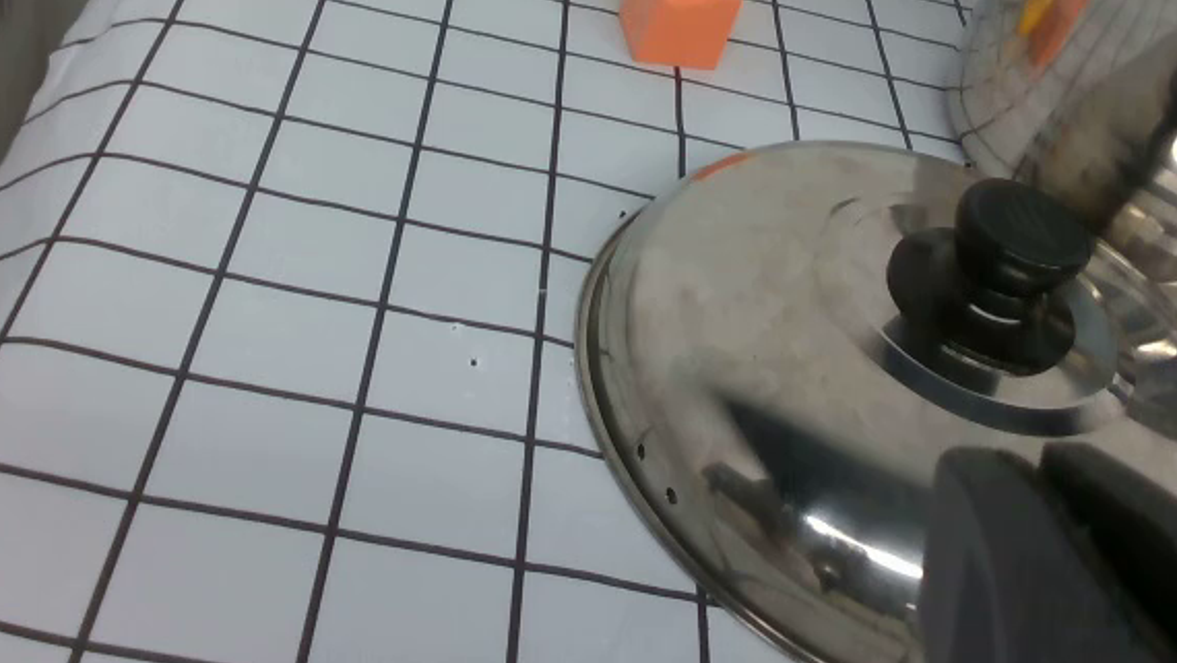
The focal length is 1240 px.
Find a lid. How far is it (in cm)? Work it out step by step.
Location: (777, 407)
Endpoints: (660, 535), (1096, 244)
Apparent size = √((1096 − 660)² + (535 − 244)²) = 524 px
Real size ≈ 14.6 cm
Depth = focal length × real size / apparent size = 1240 × 14.6 / 524 = 34.5 cm
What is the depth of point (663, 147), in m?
0.48
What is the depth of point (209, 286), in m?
0.37
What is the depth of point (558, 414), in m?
0.37
